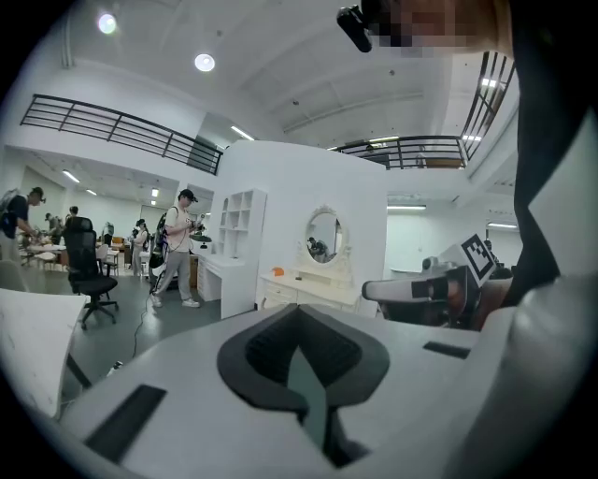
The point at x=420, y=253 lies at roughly 9.7 ft from the camera.
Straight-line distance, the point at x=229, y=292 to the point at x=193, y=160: 11.6 ft.
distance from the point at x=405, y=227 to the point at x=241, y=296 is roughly 13.4 ft
